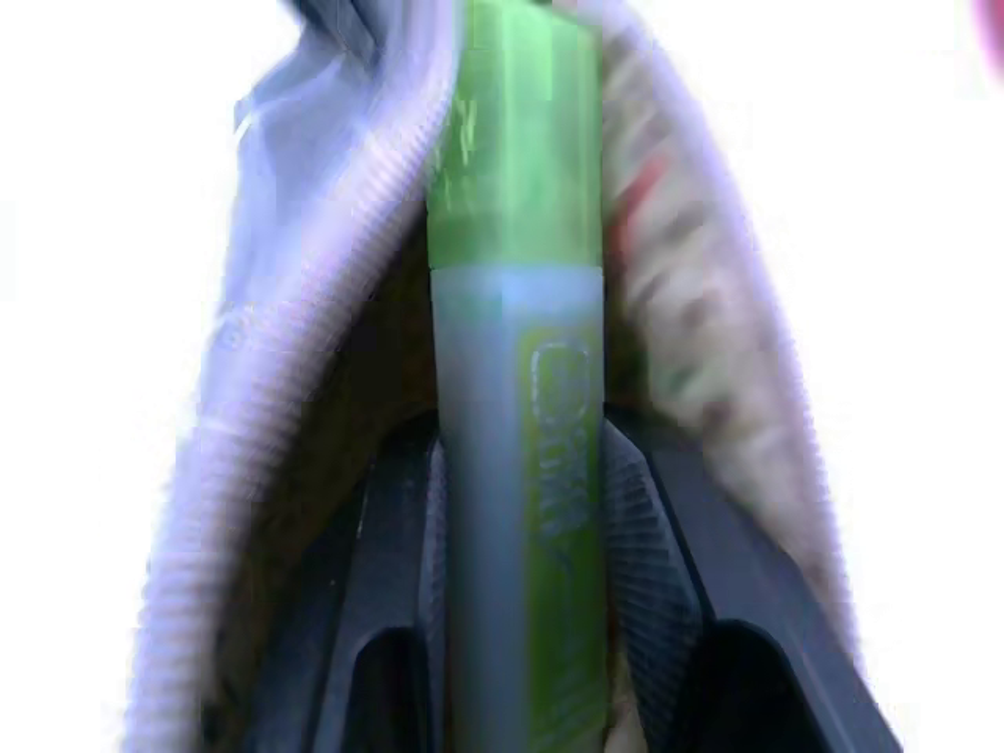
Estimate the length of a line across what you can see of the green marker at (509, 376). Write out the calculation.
Actual size ≈ 2.1 cm
Endpoints: (438, 377), (601, 375)
Size in the image = √((601 − 438)² + (377 − 375)²) = 163 px
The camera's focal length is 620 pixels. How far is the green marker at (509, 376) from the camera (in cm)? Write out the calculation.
Depth = focal length × actual size / size in the image = 620 × 2.1 / 163 = 8.0 cm
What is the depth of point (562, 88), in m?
0.078
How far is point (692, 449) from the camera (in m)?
0.073
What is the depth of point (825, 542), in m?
0.066
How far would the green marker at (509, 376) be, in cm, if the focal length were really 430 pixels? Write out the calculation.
Depth = focal length × actual size / size in the image = 430 × 2.1 / 163 = 5.5 cm
